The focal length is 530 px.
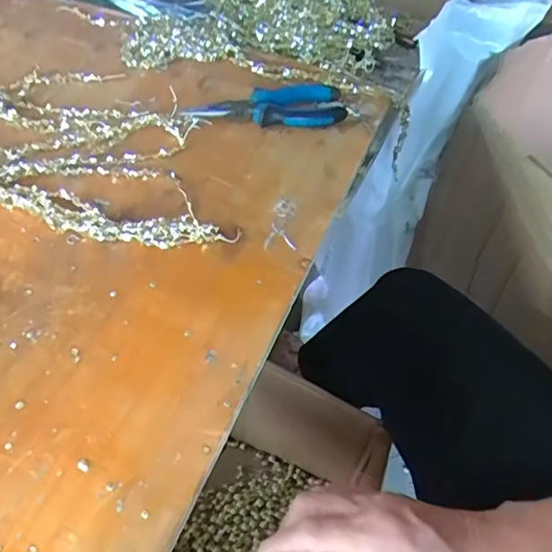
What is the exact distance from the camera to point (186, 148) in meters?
0.48

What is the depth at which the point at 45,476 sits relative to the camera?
0.31 meters

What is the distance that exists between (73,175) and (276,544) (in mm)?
336

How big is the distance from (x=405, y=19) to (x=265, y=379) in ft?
1.59

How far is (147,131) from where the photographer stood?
483 millimetres

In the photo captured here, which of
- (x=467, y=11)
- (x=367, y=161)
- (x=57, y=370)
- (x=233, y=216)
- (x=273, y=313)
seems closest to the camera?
(x=57, y=370)

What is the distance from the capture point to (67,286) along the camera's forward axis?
1.279 ft

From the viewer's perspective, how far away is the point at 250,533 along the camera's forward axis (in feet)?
2.66

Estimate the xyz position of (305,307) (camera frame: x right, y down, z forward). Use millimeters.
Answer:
(59, 64, 1056)

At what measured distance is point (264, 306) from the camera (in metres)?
0.39

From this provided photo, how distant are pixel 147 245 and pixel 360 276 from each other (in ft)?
1.75

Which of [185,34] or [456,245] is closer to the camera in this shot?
[185,34]

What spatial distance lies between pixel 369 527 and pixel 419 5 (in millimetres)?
732

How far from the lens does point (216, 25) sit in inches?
22.12

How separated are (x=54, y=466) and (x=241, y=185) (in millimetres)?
263

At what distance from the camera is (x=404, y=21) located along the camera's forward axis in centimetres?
63.5

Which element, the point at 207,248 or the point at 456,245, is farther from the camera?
the point at 456,245

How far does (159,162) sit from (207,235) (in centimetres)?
9.9

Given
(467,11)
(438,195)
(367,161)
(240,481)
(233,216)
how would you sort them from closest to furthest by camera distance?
1. (233,216)
2. (367,161)
3. (467,11)
4. (438,195)
5. (240,481)

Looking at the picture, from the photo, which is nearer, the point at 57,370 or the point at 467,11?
the point at 57,370

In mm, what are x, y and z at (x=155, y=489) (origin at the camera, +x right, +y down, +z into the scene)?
(-71, 125, 308)

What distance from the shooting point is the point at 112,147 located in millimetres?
475

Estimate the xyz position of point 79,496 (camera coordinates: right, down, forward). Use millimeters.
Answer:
(-113, 127, 303)
